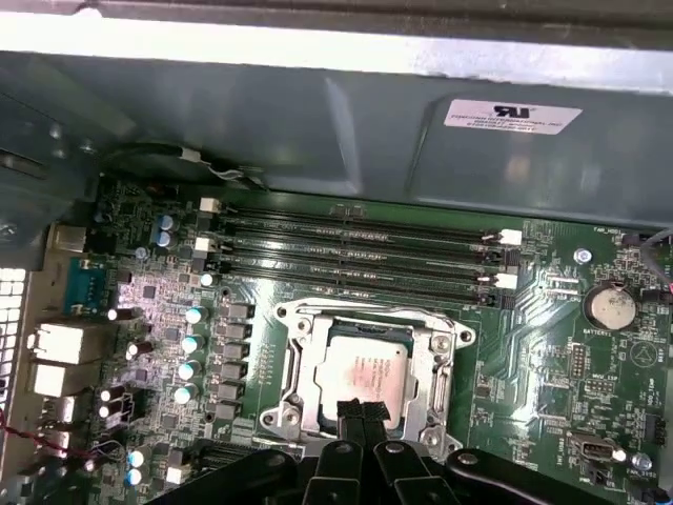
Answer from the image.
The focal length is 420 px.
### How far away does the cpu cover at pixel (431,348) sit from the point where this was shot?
0.204 meters

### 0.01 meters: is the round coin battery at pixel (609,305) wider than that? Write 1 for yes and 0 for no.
1

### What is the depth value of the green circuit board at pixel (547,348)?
0.204 meters

